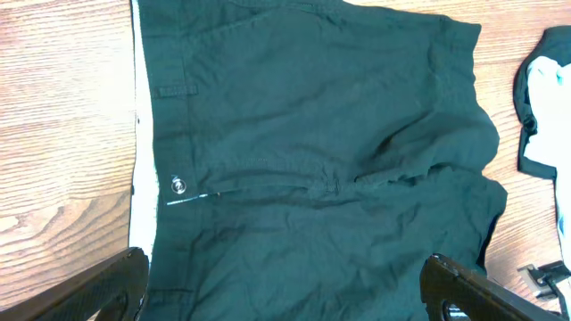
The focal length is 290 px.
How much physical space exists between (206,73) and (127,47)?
0.091 meters

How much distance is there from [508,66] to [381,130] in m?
0.301

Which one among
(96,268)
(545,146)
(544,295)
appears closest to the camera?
(96,268)

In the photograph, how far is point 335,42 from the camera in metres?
0.404

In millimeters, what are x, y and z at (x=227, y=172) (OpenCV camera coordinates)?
(-70, 13, 342)

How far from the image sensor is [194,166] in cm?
33.1

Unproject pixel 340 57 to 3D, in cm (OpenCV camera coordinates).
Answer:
(7.5, -14.6, 40.6)

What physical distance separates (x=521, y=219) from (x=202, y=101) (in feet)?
1.828

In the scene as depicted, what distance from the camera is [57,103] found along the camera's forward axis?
0.996ft

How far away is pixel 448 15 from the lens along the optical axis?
1.559 feet

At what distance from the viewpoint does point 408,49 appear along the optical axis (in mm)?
446

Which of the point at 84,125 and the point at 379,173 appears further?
the point at 379,173

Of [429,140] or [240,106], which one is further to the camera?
[429,140]

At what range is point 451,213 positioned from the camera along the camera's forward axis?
44.5 centimetres

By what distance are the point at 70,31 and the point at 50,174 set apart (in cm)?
15.5

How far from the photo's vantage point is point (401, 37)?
443 millimetres

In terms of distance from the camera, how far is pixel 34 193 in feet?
0.961

